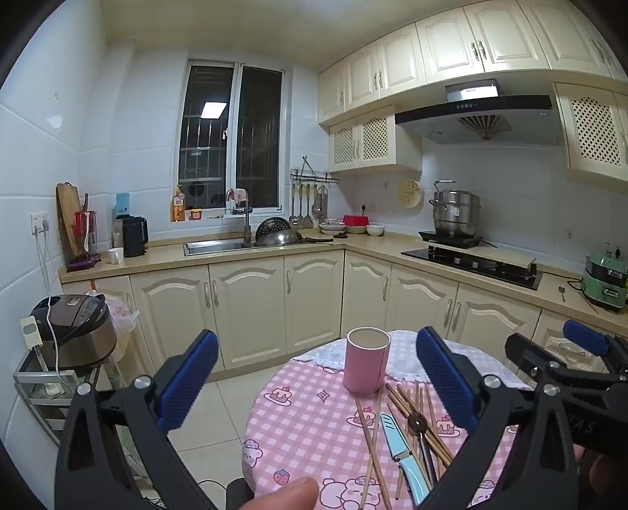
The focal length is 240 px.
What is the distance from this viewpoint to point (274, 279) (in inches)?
52.97

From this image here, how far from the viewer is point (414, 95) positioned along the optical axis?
1.107m

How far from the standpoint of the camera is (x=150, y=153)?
1.232 metres

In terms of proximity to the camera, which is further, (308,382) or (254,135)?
(254,135)

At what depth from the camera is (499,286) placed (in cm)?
74.8

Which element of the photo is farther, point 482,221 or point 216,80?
point 216,80

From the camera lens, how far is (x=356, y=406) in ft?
1.224

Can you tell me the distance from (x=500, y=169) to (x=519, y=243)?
463mm

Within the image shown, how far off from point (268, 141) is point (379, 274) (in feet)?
4.499

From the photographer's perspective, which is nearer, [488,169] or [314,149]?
[488,169]

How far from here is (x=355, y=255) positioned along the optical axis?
1.484 metres

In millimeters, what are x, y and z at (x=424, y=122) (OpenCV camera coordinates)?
(583, -754, 1054)

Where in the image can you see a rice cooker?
[75, 326]

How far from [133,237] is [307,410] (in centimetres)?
129.9

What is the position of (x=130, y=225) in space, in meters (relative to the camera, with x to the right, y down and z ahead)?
(-1.042, -0.205, 1.045)

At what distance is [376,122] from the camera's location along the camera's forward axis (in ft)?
4.830

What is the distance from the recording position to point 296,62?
1602 mm

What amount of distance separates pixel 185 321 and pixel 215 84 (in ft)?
5.789
